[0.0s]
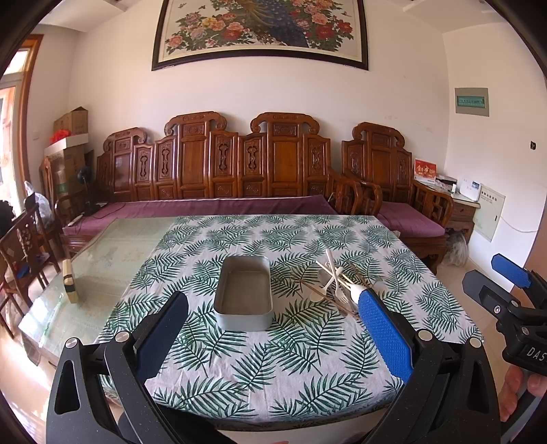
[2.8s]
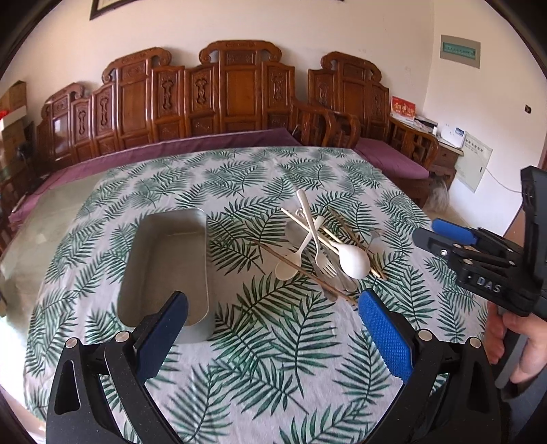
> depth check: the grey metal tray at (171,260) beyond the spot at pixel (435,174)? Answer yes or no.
no
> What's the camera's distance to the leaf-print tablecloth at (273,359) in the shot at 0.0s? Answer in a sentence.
The z-distance from the camera to the leaf-print tablecloth at (273,359) in the shot at 0.0s is 0.34 metres.
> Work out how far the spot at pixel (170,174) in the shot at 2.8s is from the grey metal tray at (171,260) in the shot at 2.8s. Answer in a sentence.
The 3D distance between the spot at pixel (170,174) in the shot at 2.8s and the grey metal tray at (171,260) in the shot at 2.8s comes to 0.33 metres.
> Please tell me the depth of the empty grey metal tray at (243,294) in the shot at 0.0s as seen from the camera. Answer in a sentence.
From where the picture was taken, the empty grey metal tray at (243,294) in the shot at 0.0s is about 0.50 metres away.
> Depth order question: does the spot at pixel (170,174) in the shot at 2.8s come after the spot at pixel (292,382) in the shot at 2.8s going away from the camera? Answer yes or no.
yes
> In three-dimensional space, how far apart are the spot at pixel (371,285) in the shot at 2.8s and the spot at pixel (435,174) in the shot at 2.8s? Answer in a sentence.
The segment joining the spot at pixel (371,285) in the shot at 2.8s and the spot at pixel (435,174) in the shot at 2.8s has a length of 1.51 metres.
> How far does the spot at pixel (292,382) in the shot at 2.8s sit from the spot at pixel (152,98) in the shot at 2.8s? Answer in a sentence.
distance from the spot at pixel (152,98) in the shot at 2.8s to the spot at pixel (292,382) in the shot at 2.8s is roughly 1.48 metres
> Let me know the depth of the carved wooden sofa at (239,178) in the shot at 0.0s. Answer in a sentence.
The distance between the lens and the carved wooden sofa at (239,178) in the shot at 0.0s is 1.51 metres.
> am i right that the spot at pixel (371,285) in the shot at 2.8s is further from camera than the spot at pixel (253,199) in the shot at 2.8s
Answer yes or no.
no
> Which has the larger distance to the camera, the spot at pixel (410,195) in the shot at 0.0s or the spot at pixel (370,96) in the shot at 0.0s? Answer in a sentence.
Depth comparison of the spot at pixel (410,195) in the shot at 0.0s and the spot at pixel (370,96) in the shot at 0.0s: the farther is the spot at pixel (410,195) in the shot at 0.0s.
